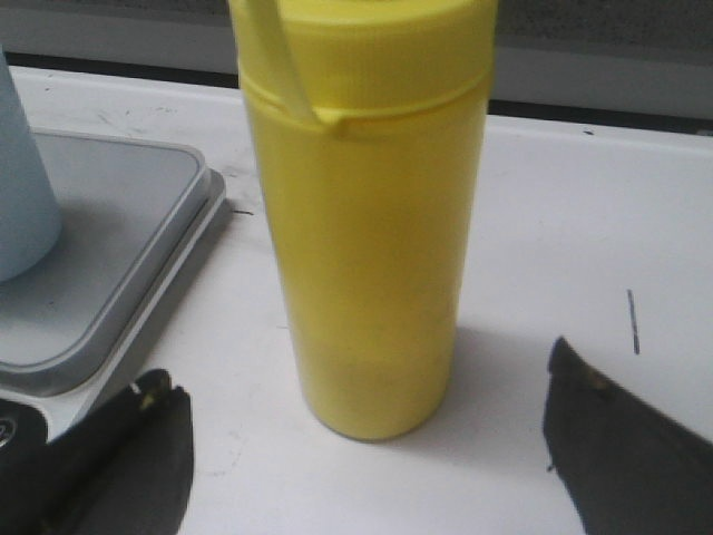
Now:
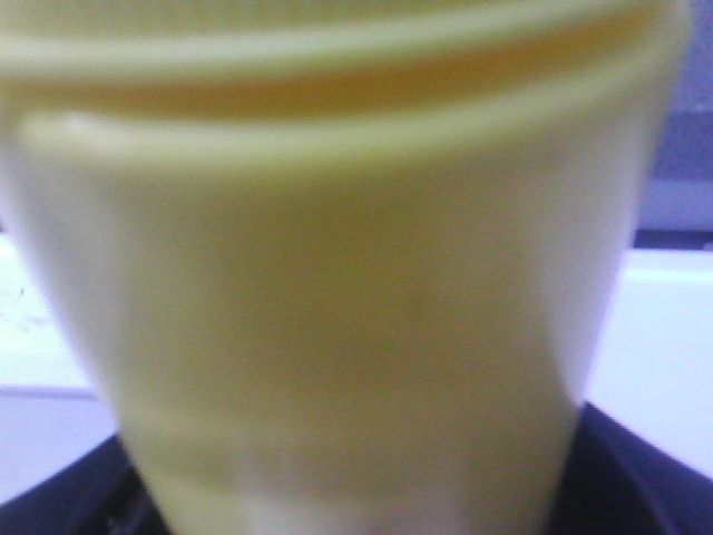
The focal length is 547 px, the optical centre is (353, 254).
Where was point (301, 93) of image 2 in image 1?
out of view
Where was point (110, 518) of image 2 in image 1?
on the gripper
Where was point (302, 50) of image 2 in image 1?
out of view
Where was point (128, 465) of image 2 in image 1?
on the gripper
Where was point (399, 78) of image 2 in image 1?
out of view
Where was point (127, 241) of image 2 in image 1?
out of view
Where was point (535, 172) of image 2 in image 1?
out of view
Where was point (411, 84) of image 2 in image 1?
out of view
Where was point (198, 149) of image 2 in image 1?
out of view
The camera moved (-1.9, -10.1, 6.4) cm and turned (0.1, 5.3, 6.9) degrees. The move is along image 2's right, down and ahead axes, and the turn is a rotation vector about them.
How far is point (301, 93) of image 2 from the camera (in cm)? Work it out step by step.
Match in image 1: out of view, so can't triangulate
Depth by eye: about 11.5 cm
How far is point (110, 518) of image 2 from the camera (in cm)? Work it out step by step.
Match in image 1: it moves with the camera, so can't triangulate
Depth by eye: about 6.0 cm
